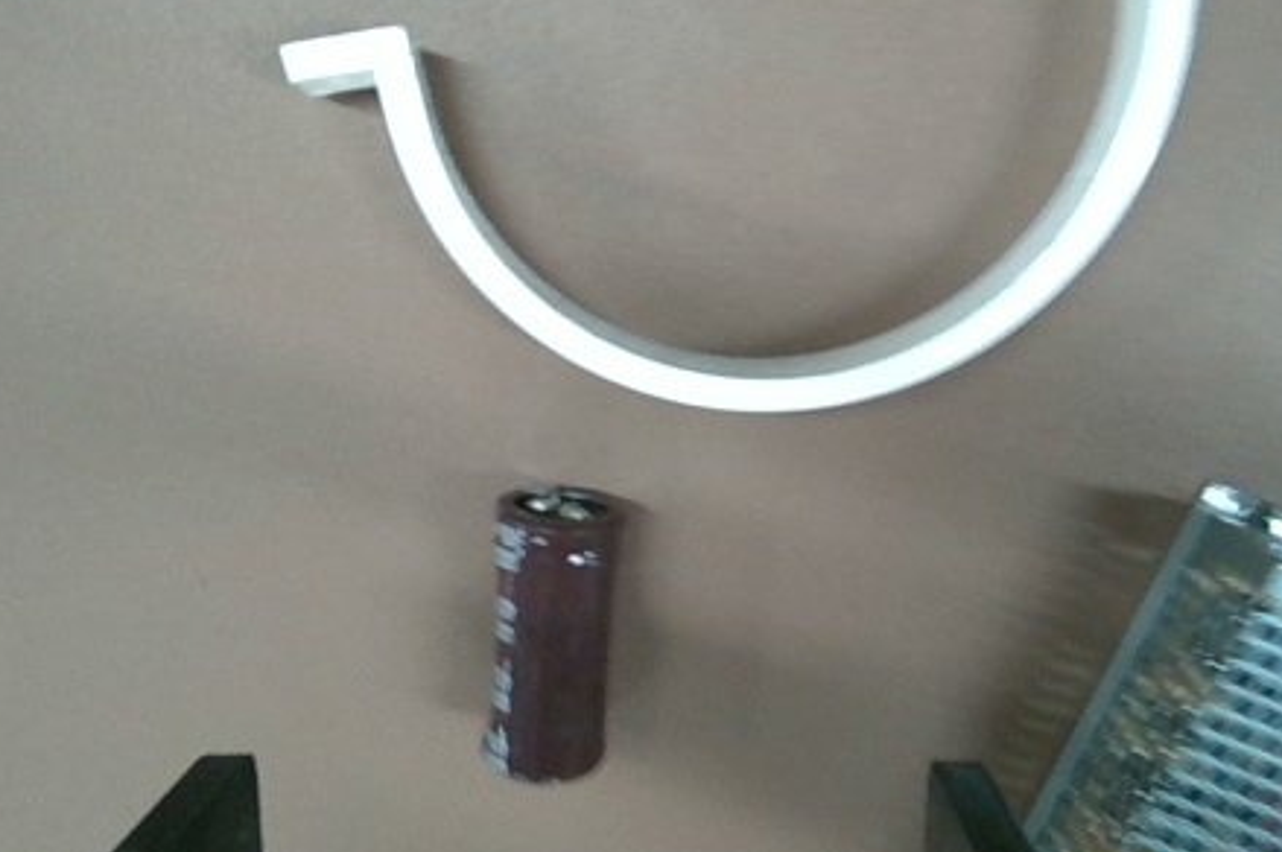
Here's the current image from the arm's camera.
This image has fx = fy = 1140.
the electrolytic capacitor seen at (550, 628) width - 25 mm.
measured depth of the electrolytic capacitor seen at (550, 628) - 246 mm.
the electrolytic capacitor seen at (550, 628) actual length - 67 mm.
